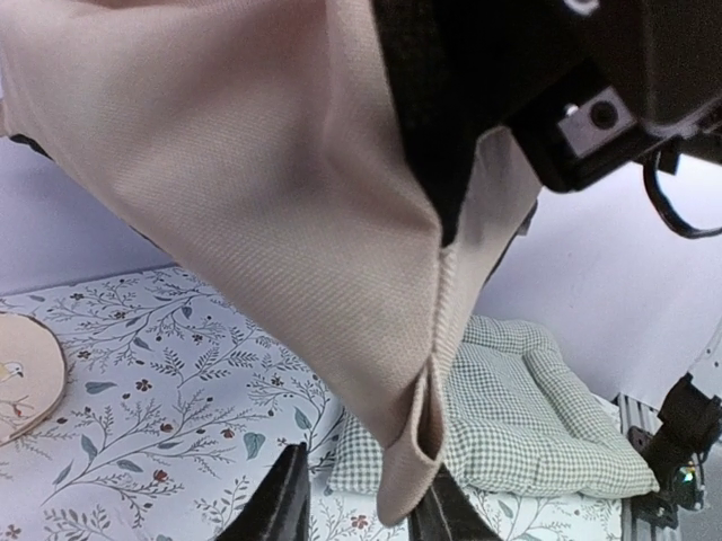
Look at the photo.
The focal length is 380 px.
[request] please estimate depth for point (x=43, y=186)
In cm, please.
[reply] 37.7 cm
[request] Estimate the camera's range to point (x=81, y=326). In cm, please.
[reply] 36.4 cm
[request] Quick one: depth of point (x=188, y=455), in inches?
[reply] 10.6 in
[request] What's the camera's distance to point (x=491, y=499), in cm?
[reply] 30.3 cm
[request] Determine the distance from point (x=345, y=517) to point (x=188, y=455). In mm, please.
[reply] 137 mm
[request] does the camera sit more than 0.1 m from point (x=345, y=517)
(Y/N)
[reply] Y
